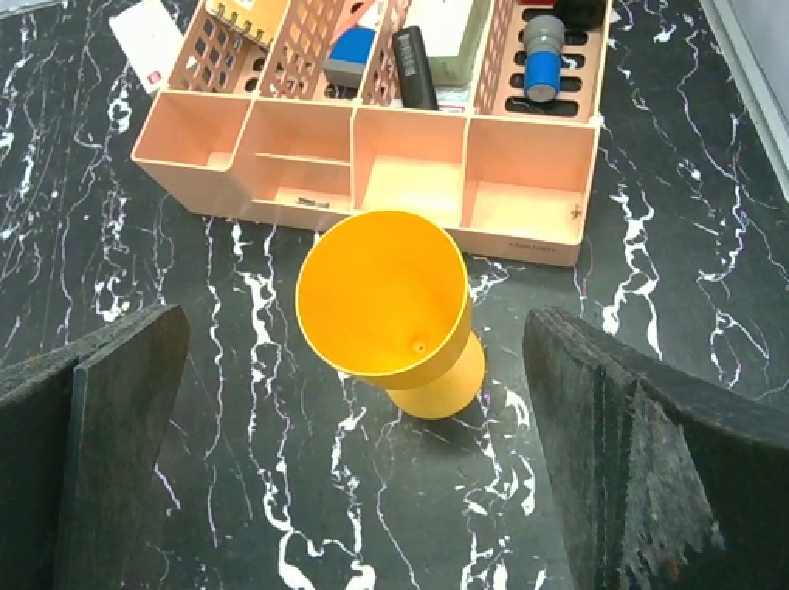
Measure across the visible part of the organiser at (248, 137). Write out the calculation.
Actual size ≈ 33.4 cm
Opposite edges: (196, 10), (602, 68)
Size in the image = √((602 − 196)² + (68 − 10)²) = 410 px
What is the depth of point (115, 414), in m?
0.11
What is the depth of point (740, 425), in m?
0.07
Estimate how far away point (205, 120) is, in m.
0.49
